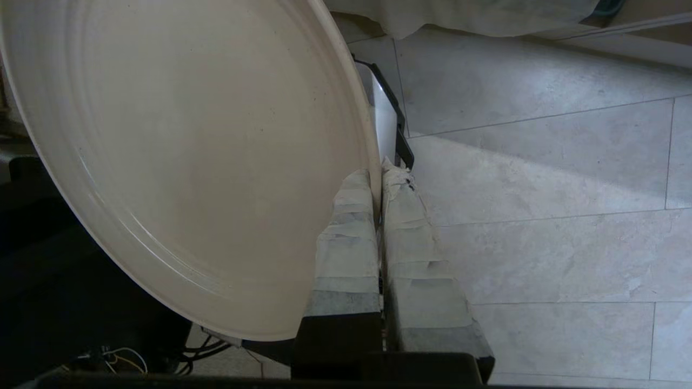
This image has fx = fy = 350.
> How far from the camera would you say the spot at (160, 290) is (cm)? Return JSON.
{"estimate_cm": 20}
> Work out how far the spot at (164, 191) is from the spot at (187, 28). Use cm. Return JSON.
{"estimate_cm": 9}
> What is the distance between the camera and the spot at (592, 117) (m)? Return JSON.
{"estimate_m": 1.00}
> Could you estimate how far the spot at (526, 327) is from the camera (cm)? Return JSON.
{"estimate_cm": 132}
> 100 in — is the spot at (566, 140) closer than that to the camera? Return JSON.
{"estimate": true}
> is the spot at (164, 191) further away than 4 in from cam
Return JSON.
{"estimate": true}
